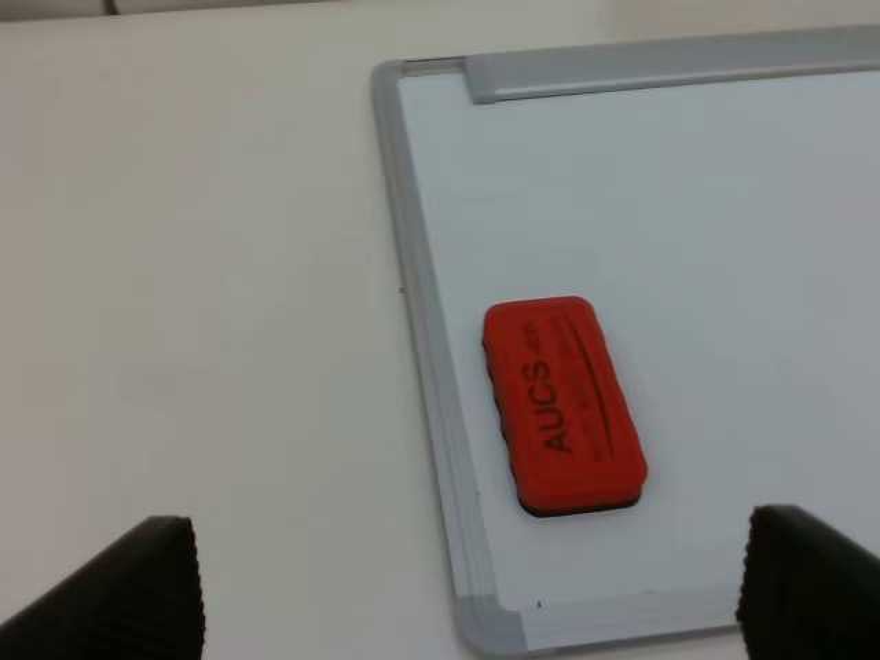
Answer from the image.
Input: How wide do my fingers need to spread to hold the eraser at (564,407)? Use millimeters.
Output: 60
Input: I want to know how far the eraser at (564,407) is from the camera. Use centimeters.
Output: 39.7
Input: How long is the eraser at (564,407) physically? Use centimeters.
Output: 11.2
